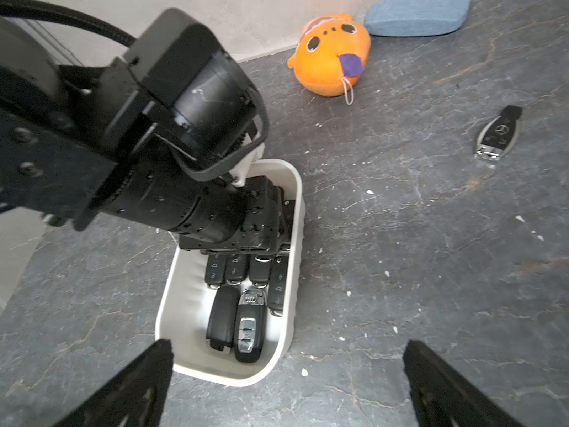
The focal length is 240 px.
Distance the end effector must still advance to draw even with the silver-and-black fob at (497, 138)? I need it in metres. ~0.235 metres.
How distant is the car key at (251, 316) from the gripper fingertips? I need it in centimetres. ~21.9 centimetres.
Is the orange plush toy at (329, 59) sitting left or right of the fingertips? Right.
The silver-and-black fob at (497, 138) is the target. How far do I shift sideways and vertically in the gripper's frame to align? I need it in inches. 9.7 inches to the right, 1.4 inches up.
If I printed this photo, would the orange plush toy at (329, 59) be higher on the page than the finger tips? Yes.
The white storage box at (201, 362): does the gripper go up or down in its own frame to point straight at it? Down.
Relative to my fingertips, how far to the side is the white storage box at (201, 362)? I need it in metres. 0.105 metres to the left.
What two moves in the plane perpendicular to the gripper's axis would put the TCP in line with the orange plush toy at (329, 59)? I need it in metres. 0.051 metres to the right, 0.119 metres up.
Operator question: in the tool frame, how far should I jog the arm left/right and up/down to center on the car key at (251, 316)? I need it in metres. 0.052 metres to the left, 0.152 metres down.
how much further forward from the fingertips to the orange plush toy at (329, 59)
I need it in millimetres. ~336 millimetres.
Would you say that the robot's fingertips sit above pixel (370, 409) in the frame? Yes.
